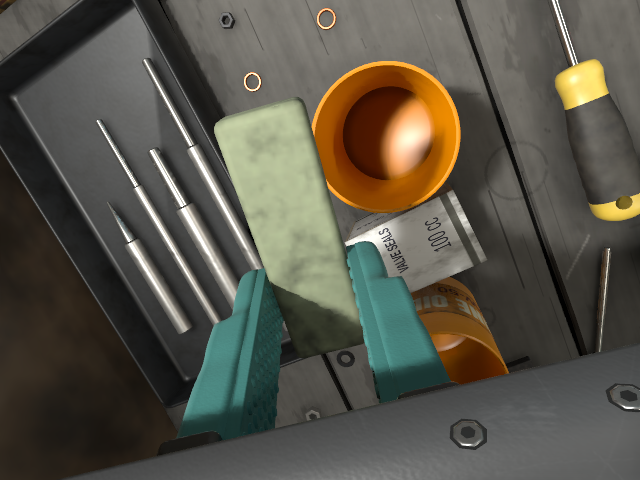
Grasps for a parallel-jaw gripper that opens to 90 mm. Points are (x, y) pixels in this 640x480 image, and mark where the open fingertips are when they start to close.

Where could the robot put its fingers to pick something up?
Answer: [[149, 231], [177, 216]]

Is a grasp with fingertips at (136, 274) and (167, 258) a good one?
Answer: Yes

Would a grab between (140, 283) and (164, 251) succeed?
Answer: Yes

